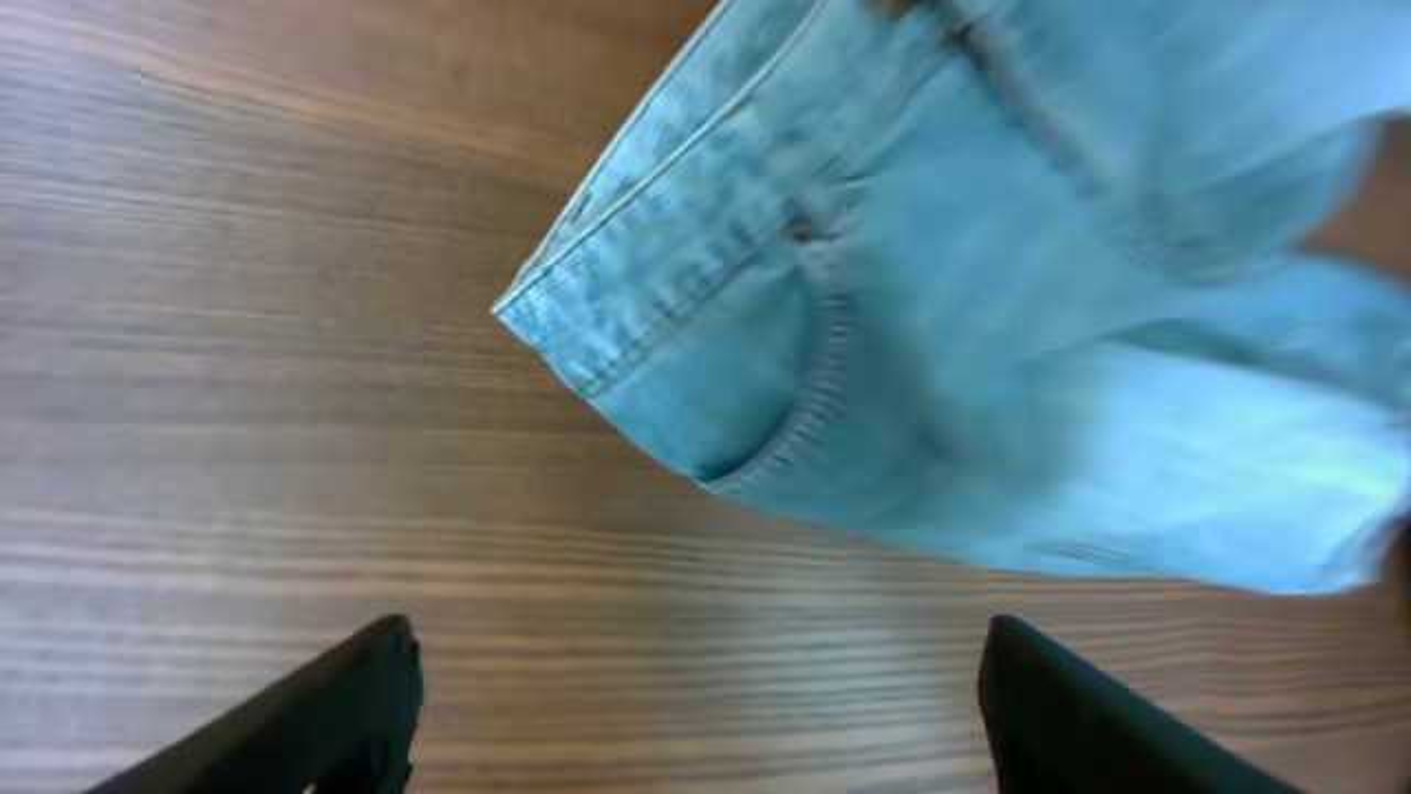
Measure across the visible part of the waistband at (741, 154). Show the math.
Actual size: about 4.5 cm
Edge pixels: (709, 119), (797, 216)
Size in pixels = sqrt((797 - 709)^2 + (216 - 119)^2) = 131 px
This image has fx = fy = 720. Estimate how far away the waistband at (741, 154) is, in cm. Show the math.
Depth = focal length * actual size / size in pixels = 720 * 4.5 / 131 = 24.7 cm
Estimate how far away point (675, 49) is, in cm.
23.5
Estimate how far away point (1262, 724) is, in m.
0.467
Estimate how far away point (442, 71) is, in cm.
21.4
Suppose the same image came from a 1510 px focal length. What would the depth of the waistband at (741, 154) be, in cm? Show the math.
Depth = focal length * actual size / size in pixels = 1510 * 4.5 / 131 = 51.9 cm
